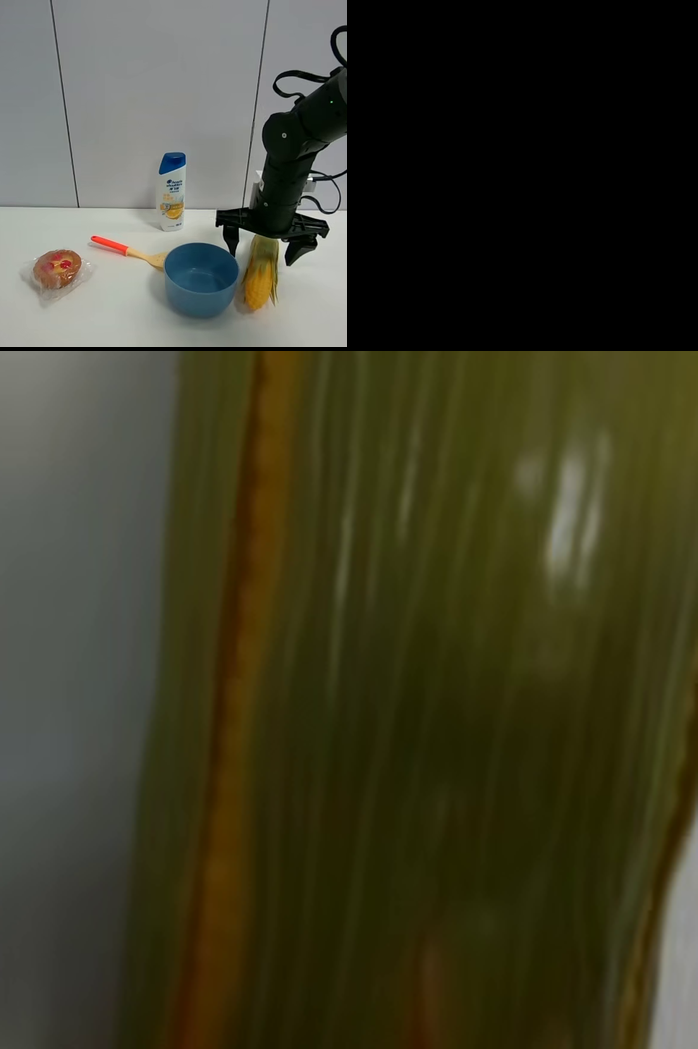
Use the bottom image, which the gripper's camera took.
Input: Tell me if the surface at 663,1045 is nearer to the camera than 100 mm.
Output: No.
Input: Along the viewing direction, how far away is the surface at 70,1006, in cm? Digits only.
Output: 16.1
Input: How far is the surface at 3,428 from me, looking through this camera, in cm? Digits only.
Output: 14.6
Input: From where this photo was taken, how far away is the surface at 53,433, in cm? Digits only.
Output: 14.6
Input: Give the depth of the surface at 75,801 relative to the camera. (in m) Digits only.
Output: 0.155
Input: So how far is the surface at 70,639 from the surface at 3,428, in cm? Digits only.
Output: 2.2
